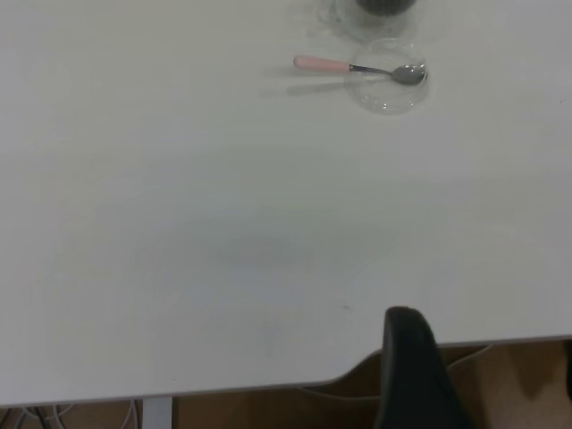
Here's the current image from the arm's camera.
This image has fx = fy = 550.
Q: What's the depth of the point at x=279, y=203 in this frame?
A: 0.52 m.
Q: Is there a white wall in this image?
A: Nope.
